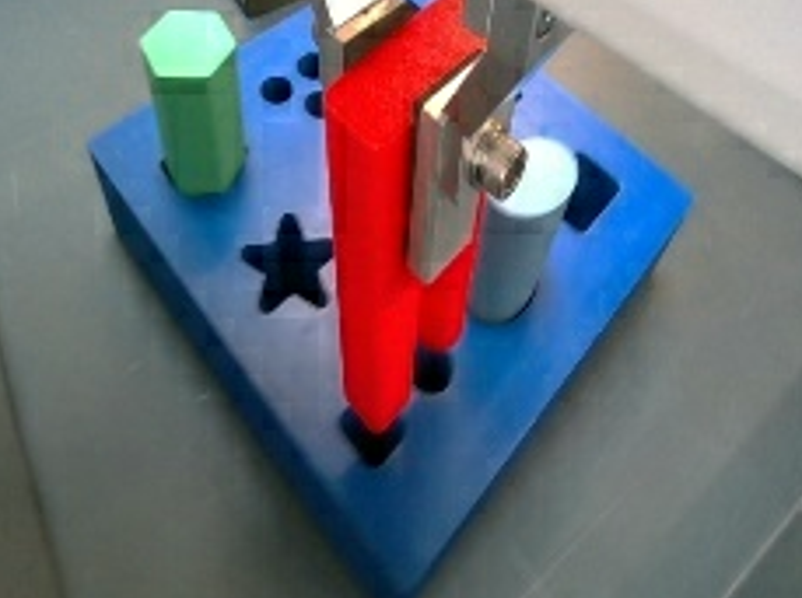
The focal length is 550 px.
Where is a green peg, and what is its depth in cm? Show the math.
Position in the image: (190, 54)
Endpoints: (154, 110), (236, 92)
Size in pixels = √((236 - 154)² + (110 - 92)²) = 84 px
True size ≈ 3.6 cm
Depth = focal length × true size / size in pixels = 550 × 3.6 / 84 = 23.6 cm
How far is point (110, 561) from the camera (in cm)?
23.9
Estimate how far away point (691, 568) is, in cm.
25.5
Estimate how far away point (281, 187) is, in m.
0.28
